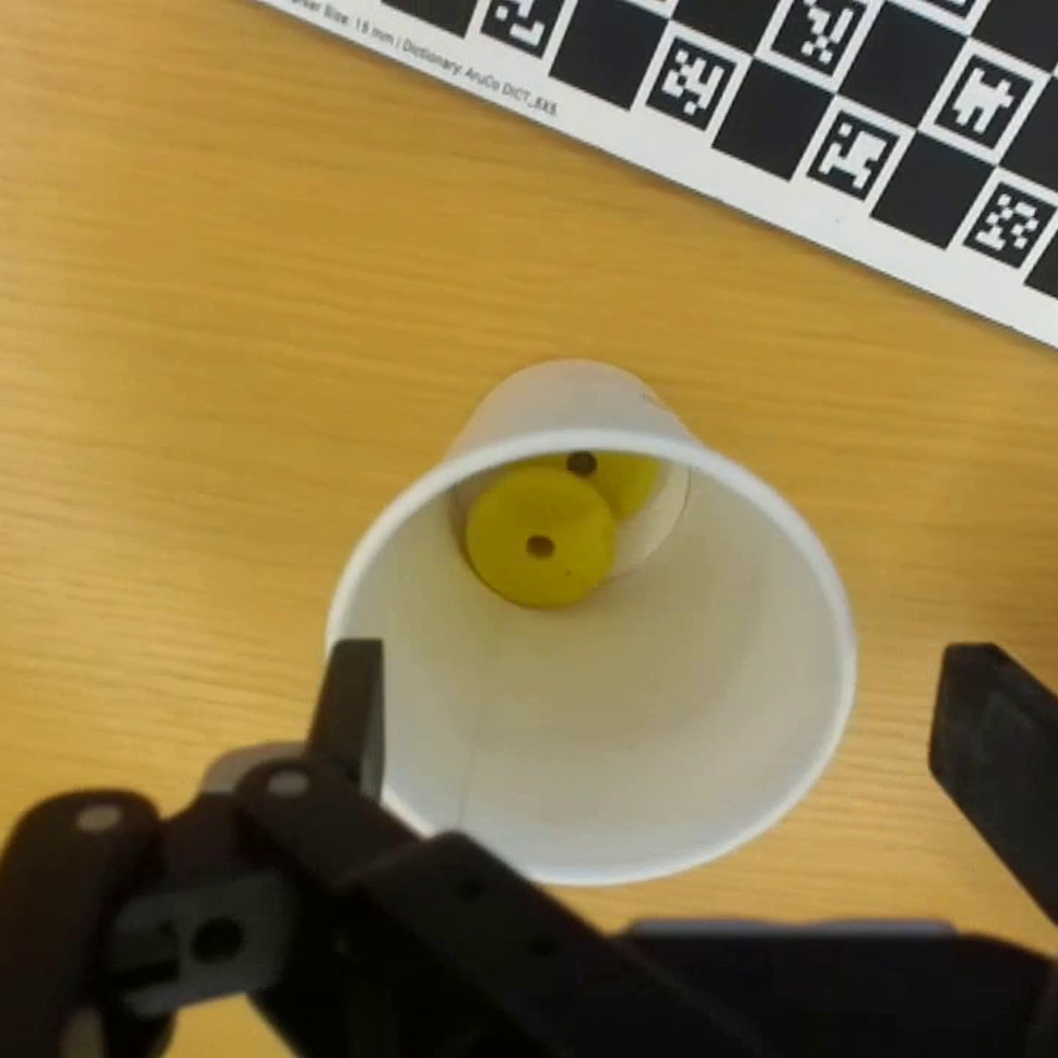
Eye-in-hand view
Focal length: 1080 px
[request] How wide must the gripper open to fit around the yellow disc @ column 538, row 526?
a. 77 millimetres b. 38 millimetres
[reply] b
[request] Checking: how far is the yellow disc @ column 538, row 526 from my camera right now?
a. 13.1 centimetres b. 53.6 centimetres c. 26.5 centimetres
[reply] c
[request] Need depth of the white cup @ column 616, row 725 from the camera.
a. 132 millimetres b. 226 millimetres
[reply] b
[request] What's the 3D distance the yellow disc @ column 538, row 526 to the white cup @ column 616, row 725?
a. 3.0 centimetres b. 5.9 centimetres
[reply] b
